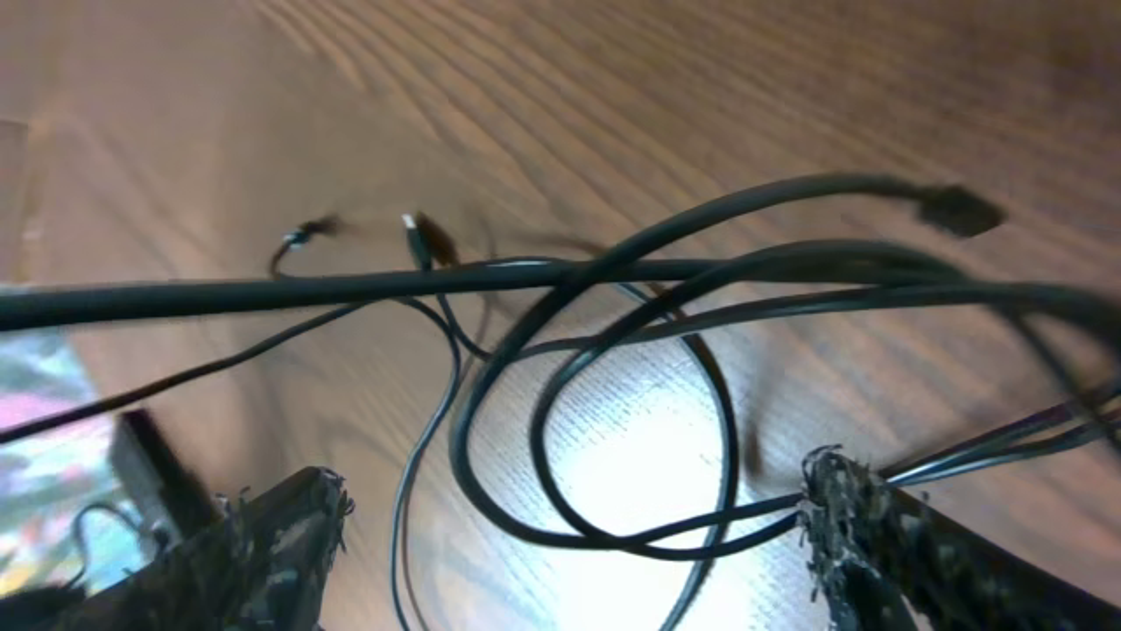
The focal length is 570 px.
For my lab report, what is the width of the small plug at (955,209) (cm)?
1.5
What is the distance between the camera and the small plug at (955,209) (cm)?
19.4
